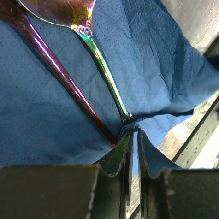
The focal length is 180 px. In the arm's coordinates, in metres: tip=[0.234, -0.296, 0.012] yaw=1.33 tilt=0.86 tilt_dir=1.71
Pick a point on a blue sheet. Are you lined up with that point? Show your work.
Blue sheet: at (138, 55)
Going straight down, the gripper lands at: (134, 133)
Error right in the image ≈ 0.011 m
Error up in the image ≈ 0.061 m
Image right, in the arm's axes = (cos(yaw), sin(yaw)) = (cos(1.33), sin(1.33)) = (0.238, 0.971)
Image up, in the arm's axes = (-sin(yaw), cos(yaw)) = (-0.971, 0.238)
Move = error right · image right + error up · image up = 0.011 · (0.238, 0.971) + 0.061 · (-0.971, 0.238) = (-0.057, 0.025) m
New position = tip + move = (0.234, -0.296) + (-0.057, 0.025) = (0.177, -0.271) m
Distance to move = √((-0.057)² + 0.025²) = 0.062 m
Lined up (within 0.02 m)? 0.062 ≥ 0.02, so no
